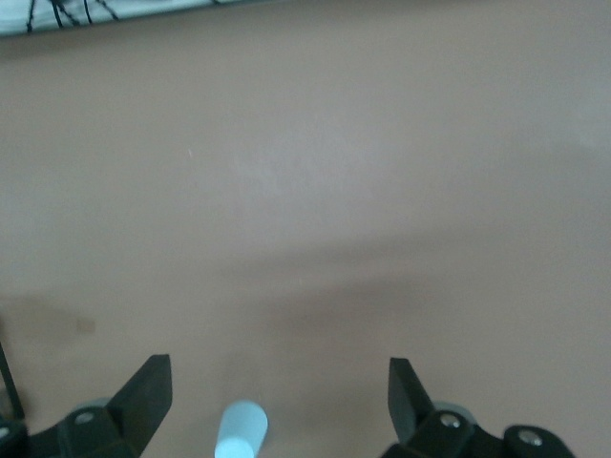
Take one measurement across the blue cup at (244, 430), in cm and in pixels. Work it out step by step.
Actual span: about 7.4 cm
Edges: (218, 426), (265, 434)
Span in pixels = sqrt((265 - 218)^2 + (434 - 426)^2) = 48 px
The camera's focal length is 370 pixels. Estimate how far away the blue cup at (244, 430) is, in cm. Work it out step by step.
Distance from the camera = focal length * actual span / span in pixels = 370 * 7.4 / 48 = 57.0 cm
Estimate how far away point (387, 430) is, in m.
0.596
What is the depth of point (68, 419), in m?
0.102
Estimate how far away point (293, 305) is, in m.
0.583
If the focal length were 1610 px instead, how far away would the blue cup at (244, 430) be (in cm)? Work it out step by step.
Distance from the camera = focal length * actual span / span in pixels = 1610 * 7.4 / 48 = 248.2 cm
